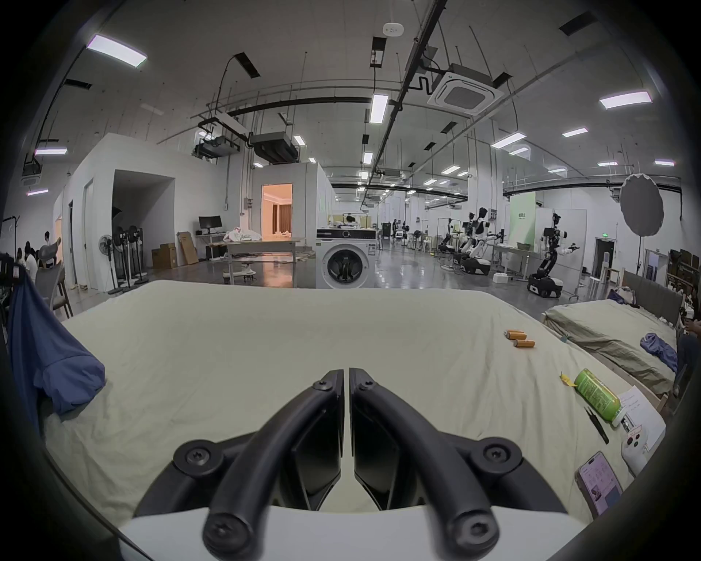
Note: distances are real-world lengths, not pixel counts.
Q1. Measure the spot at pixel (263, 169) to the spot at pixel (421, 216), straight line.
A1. 616.5 cm

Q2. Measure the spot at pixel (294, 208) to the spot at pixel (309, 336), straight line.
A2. 676.6 cm

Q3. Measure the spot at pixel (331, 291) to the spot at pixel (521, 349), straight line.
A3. 77.4 cm

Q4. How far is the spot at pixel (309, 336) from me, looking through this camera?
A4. 53.8 cm

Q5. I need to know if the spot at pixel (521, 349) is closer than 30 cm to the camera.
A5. no

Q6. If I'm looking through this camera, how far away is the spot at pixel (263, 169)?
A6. 614.2 cm

